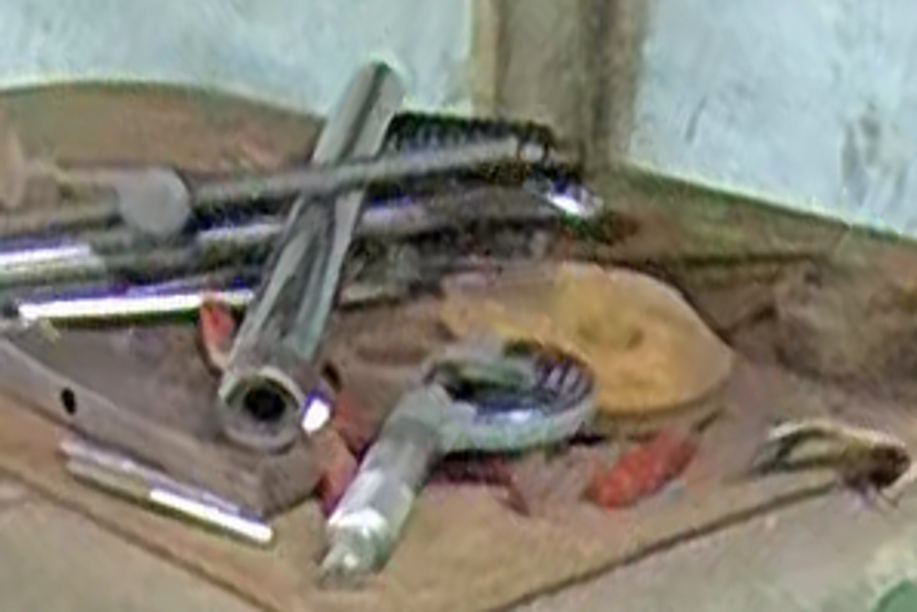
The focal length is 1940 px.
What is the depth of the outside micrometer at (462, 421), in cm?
52.4
